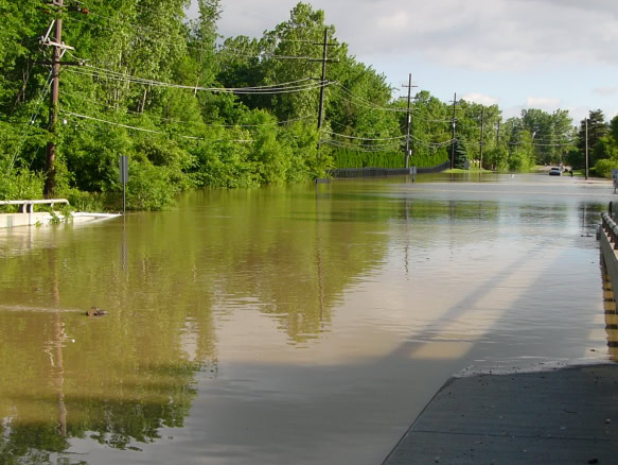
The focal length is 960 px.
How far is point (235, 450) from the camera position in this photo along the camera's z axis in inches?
276

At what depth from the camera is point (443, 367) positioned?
32.7ft

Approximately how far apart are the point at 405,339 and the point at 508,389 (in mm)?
3236

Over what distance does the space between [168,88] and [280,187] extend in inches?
457

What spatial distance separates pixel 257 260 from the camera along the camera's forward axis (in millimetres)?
20388

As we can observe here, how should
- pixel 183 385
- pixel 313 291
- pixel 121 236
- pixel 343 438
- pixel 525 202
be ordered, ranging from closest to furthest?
pixel 343 438
pixel 183 385
pixel 313 291
pixel 121 236
pixel 525 202

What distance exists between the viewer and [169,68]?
218ft

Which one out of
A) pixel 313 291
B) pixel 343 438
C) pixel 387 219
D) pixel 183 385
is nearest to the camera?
pixel 343 438

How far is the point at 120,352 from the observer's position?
34.8 ft

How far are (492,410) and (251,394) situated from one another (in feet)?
7.53

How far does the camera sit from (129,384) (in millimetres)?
9121

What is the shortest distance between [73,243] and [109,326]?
42.5 ft

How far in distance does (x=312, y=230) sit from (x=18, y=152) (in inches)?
641

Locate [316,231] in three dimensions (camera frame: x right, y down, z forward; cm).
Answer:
(22, -1, 2828)

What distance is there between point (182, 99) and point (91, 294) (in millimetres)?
56855

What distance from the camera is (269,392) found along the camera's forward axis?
8.86 m

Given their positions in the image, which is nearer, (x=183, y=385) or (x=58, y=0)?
(x=183, y=385)

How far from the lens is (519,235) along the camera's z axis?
28417 mm

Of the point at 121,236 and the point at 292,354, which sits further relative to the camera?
the point at 121,236

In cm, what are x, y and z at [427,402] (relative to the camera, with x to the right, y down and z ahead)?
(102, 146, 826)

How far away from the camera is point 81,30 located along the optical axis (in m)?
43.9

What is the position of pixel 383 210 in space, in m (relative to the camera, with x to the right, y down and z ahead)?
(3.17, -0.92, 41.03)

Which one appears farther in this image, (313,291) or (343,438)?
(313,291)
